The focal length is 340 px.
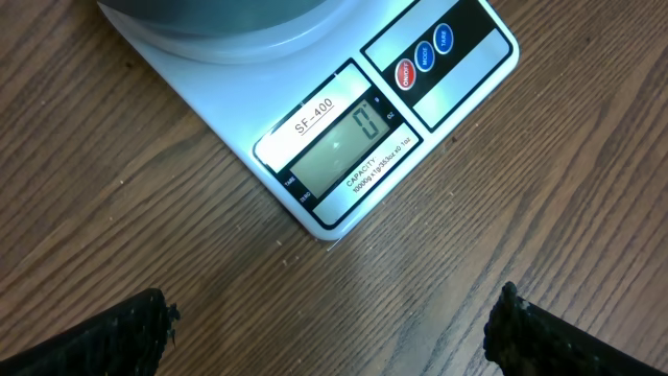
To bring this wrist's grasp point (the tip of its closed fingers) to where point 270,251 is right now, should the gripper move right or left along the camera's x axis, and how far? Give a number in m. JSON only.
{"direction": "left", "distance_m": 0.033}

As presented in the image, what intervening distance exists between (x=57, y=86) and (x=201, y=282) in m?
0.127

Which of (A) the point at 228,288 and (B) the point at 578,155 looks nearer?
(A) the point at 228,288

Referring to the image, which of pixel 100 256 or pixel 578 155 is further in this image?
pixel 578 155

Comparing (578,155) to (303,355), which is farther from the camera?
(578,155)

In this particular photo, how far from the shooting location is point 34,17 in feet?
0.581

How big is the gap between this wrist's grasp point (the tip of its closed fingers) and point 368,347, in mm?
97

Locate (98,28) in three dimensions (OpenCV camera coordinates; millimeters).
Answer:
(-127, -85, 179)

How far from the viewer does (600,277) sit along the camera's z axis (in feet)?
0.626

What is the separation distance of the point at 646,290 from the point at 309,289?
0.192m

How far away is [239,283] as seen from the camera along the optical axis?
174 millimetres

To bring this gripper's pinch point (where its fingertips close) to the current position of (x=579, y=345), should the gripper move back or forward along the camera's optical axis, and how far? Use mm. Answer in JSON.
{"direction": "back", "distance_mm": 29}

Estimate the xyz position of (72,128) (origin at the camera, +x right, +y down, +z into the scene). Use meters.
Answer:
(-0.136, -0.031, 0.174)

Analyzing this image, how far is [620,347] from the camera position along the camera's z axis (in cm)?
18.9

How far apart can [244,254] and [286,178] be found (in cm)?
4.8

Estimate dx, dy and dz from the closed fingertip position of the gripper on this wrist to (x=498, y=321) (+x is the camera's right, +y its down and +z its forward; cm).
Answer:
(4.8, 0.5, 0.2)

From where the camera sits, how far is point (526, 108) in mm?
195

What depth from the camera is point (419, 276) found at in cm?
18.2

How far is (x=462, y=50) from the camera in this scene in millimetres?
176

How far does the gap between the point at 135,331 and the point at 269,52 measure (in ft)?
0.412

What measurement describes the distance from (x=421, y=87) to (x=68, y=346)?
0.165 metres

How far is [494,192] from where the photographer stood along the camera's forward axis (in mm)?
189

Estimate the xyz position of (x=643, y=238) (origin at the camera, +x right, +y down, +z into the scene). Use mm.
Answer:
(178, 29, 195)

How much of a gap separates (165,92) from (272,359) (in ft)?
0.494

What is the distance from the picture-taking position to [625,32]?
0.204m
